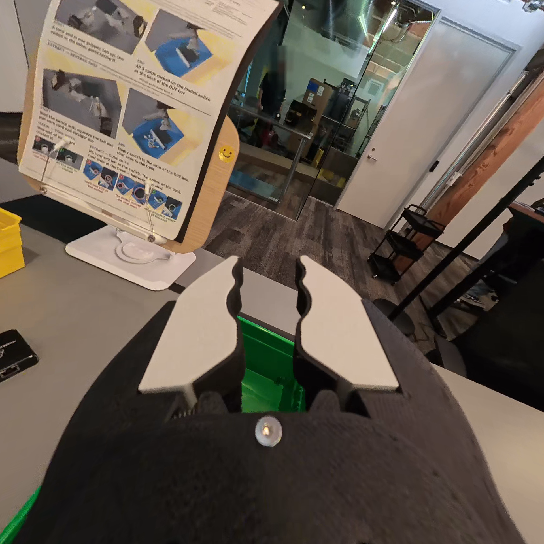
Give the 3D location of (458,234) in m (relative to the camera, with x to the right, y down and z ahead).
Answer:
(3.380, -0.681, 4.141)

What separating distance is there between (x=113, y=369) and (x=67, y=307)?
438mm

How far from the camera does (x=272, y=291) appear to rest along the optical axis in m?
0.60

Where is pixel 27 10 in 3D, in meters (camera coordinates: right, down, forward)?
(-2.240, -2.396, 2.094)

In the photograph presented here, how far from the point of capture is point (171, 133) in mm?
353

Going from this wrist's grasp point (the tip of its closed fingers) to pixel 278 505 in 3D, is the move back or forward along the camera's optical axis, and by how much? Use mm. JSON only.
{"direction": "back", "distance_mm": 105}

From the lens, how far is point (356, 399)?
0.06m

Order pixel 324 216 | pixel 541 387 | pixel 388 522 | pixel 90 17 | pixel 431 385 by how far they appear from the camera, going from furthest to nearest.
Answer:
pixel 324 216, pixel 541 387, pixel 90 17, pixel 431 385, pixel 388 522

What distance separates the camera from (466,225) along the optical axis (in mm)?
4031

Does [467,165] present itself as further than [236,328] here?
Yes

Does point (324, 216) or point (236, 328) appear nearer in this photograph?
point (236, 328)

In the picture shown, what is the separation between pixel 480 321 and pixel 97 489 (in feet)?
3.99

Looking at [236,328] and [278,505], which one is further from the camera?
[236,328]

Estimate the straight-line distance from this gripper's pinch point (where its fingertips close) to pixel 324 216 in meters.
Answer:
3.51

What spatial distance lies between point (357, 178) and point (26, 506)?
13.502 ft

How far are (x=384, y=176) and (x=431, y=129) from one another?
2.505ft

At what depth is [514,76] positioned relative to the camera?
104.90 inches

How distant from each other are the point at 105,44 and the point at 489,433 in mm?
1060

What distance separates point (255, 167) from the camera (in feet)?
13.58

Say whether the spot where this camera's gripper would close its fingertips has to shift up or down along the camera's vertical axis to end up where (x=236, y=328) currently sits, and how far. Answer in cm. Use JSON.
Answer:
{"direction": "down", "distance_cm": 2.7}

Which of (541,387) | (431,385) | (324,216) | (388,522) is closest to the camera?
(388,522)

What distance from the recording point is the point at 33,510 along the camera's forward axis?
4.3cm

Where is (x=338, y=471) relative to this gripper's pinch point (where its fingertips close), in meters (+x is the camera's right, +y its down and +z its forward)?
(0.015, 0.045, -0.101)

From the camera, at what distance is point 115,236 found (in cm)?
54.5

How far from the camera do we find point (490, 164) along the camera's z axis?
208.8 cm

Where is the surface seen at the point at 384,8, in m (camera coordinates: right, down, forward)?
(1.609, -3.754, 3.253)

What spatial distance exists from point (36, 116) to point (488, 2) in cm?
424.9
